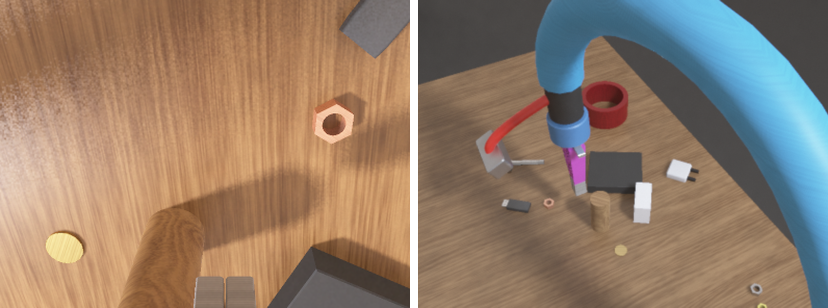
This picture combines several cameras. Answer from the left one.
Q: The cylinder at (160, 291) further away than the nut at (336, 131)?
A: Nope
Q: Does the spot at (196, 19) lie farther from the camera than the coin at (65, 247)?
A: Nope
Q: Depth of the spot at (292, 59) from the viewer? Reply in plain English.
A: 189mm, roughly.
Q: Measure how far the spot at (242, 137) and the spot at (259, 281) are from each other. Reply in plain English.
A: About 88mm.
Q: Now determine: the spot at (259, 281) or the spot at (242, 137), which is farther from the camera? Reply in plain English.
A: It's the spot at (259, 281).
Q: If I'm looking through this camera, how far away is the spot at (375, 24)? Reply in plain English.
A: Maybe 173mm.
